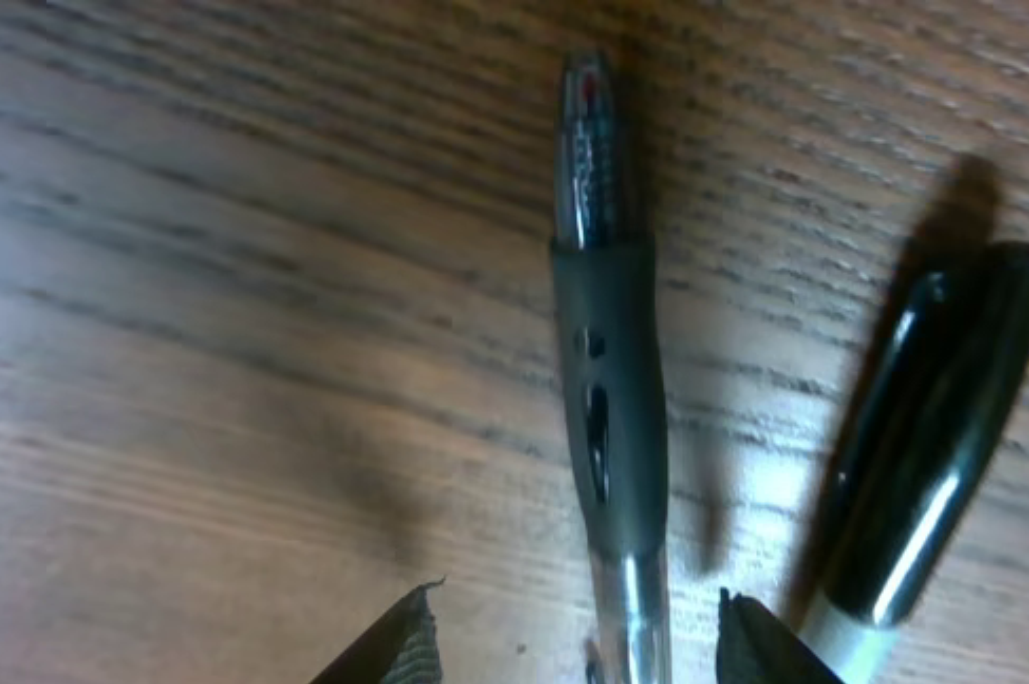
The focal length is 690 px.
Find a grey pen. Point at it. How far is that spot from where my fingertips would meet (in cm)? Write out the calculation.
Where the fingertips would meet: at (579, 629), depth ≈ 9.5 cm
Grey pen: at (603, 239), depth ≈ 7.3 cm
Forward = object depth - fingertip depth = 7.3 - 9.5 = -2.2 cm
Right of the fingertips ≈ 0.3 cm
Down from the fingertips ≈ -5.0 cm
Total distance = sqrt(forward^2 + right^2 + down^2) = sqrt((-2.2)^2 + 0.3^2 + (-5.0)^2) = 5.5 cm
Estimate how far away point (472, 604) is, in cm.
10.9
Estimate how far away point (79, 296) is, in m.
0.082
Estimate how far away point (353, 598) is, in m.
0.108
